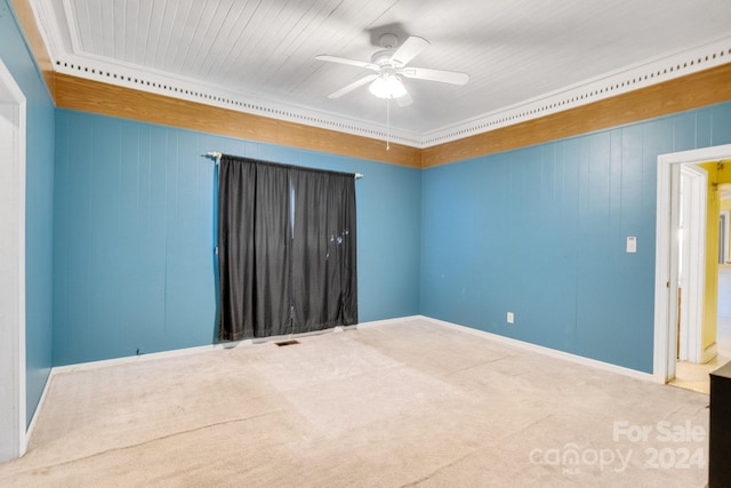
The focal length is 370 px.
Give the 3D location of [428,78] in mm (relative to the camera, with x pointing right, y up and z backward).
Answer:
(485, 1267, -2793)

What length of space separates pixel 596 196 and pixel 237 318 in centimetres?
393

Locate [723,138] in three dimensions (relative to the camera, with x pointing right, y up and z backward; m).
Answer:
(2.79, 0.82, -2.84)

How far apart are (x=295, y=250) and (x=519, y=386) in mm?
2782

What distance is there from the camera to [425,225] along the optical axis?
18.2ft

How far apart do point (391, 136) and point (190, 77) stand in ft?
8.78

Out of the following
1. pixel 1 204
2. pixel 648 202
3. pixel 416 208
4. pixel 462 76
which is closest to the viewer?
pixel 1 204

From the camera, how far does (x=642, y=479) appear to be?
1.90 metres

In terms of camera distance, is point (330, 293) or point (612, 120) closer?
point (612, 120)

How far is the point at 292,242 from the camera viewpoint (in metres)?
4.43

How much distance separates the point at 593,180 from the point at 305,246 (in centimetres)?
321

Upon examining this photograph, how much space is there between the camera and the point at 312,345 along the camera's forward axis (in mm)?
4172

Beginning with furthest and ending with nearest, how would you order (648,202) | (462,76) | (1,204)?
(648,202) > (462,76) > (1,204)

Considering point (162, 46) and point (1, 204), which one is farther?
point (162, 46)

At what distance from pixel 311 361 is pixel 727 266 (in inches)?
302

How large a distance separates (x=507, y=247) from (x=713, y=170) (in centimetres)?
229

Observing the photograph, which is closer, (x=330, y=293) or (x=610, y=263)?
(x=610, y=263)

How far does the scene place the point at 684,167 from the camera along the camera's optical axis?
3553 mm

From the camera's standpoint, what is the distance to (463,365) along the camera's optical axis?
141 inches

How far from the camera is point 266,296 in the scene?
167 inches

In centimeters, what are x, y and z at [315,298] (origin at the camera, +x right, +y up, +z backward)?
(-63, -69, -461)

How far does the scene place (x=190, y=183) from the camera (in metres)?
3.81

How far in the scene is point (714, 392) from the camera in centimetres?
75
